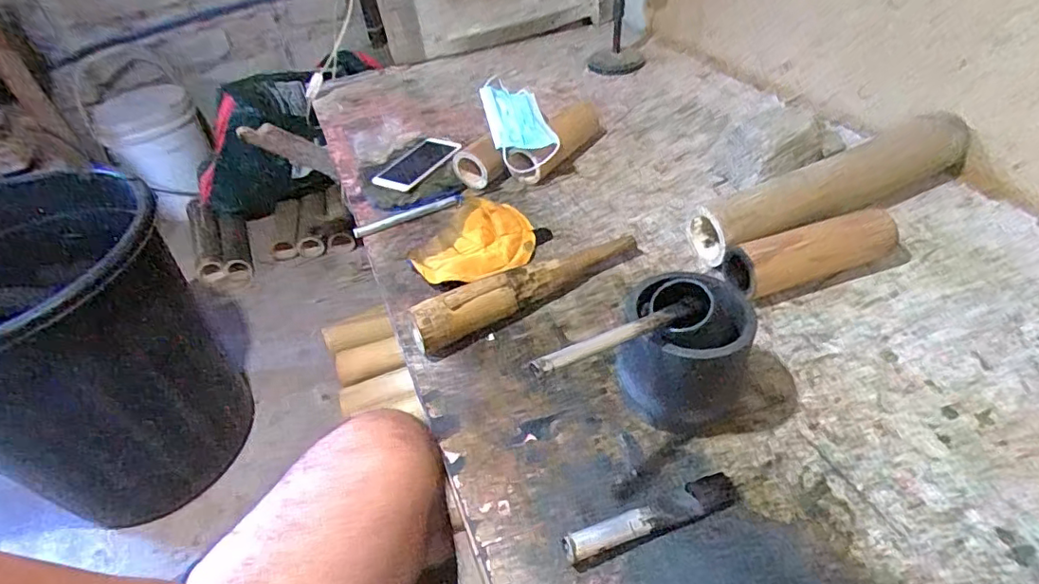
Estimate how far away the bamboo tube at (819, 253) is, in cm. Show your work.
Edges: (724, 277), (896, 224)
Real size across the line of sight ≈ 19.6 cm
Size in the image = √((896 − 724)² + (277 − 224)²) = 180 px
Focal length ≈ 560 px
Depth = focal length × real size / size in the image = 560 × 19.6 / 180 = 61.0 cm
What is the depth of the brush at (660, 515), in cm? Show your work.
Edges: (565, 556), (733, 484)
Real size across the line of sight ≈ 14.0 cm
Size in the image = √((733 − 565)² + (556 − 484)²) = 183 px
Depth = focal length × real size / size in the image = 560 × 14.0 / 183 = 42.8 cm
